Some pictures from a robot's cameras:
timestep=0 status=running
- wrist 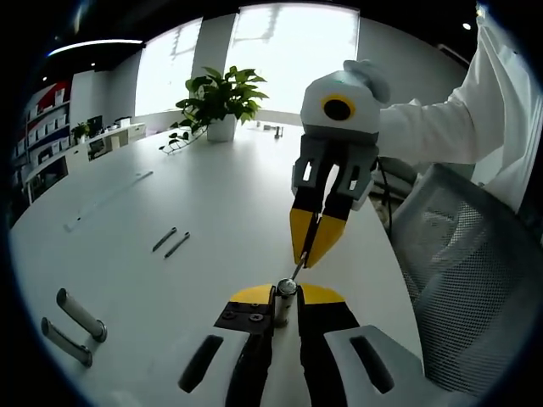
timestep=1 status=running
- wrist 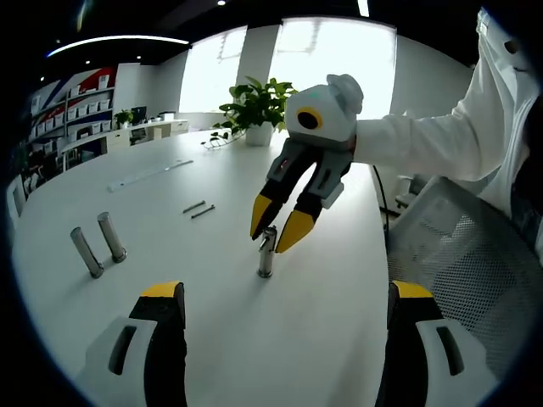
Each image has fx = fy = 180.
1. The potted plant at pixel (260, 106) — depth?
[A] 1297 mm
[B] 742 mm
B
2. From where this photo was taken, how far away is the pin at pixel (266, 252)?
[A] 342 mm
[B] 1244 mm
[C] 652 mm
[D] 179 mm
D
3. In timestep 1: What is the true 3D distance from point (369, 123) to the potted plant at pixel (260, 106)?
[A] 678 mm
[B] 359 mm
A
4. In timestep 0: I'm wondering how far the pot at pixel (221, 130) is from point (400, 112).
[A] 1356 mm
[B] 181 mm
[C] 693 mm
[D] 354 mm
C
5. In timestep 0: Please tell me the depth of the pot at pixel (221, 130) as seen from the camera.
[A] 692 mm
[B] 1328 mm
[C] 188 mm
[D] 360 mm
A
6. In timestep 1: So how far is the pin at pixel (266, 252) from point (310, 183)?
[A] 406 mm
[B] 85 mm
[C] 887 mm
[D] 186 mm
B
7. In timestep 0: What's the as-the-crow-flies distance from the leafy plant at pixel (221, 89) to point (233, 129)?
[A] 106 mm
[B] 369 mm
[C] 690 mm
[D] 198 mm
D
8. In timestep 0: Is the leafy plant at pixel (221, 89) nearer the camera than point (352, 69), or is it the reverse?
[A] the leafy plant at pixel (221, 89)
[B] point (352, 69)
B
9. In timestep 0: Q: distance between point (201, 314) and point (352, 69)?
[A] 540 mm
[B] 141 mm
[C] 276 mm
C
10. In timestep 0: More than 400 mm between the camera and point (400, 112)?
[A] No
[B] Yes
A
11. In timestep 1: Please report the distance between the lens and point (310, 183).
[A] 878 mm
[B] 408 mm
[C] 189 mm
C
